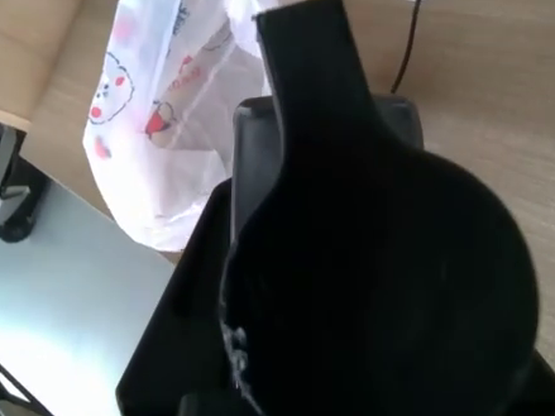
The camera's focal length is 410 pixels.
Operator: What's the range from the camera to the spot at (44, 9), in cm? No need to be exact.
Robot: 69
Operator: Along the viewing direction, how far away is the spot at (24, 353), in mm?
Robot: 1801
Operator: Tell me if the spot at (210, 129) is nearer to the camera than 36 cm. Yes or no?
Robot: No.
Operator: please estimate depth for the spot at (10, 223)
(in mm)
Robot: 1847
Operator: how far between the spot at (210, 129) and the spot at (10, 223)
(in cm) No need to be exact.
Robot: 175
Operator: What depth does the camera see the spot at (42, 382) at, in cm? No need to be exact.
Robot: 171
